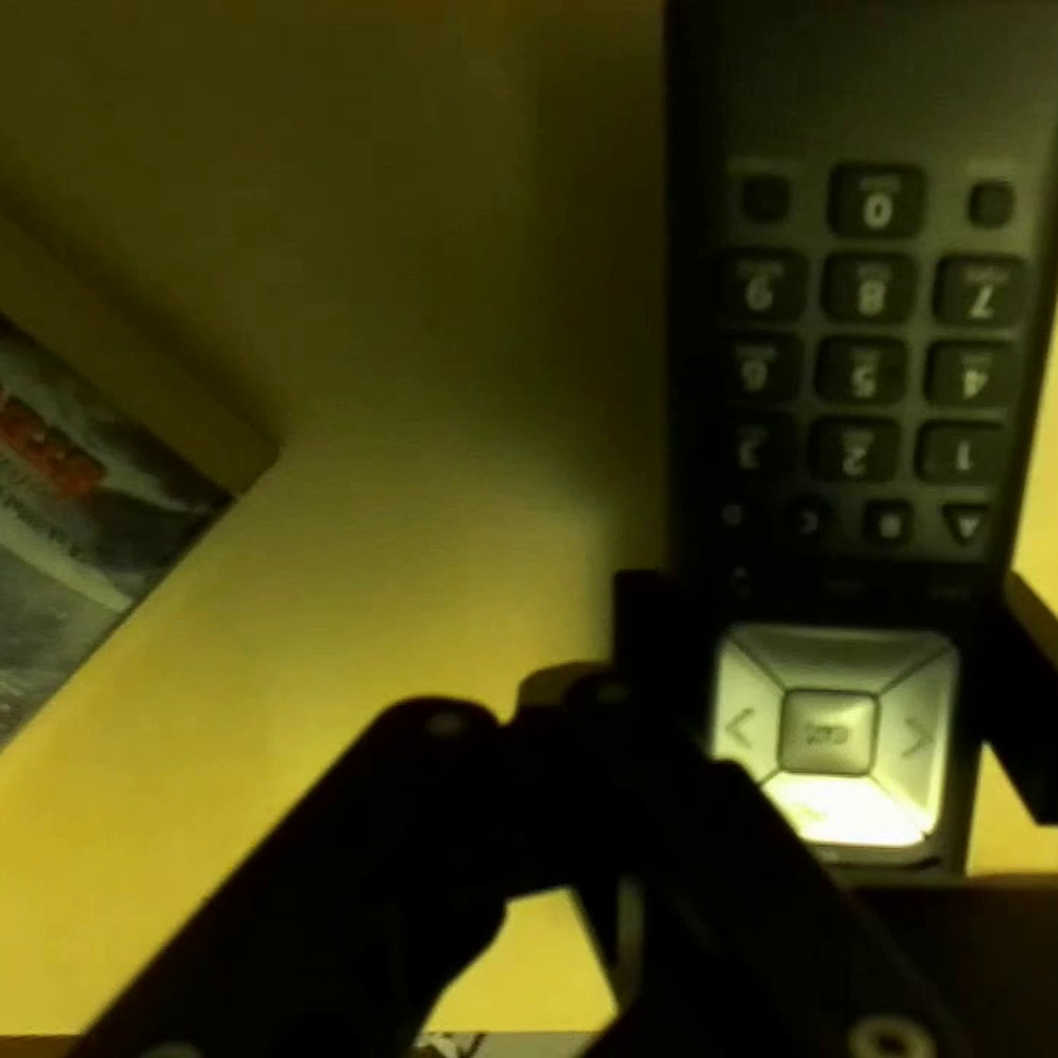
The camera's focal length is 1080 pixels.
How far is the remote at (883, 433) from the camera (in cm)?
12.8
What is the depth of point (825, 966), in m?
0.07
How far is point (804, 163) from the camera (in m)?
0.12
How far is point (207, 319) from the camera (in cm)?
18.7
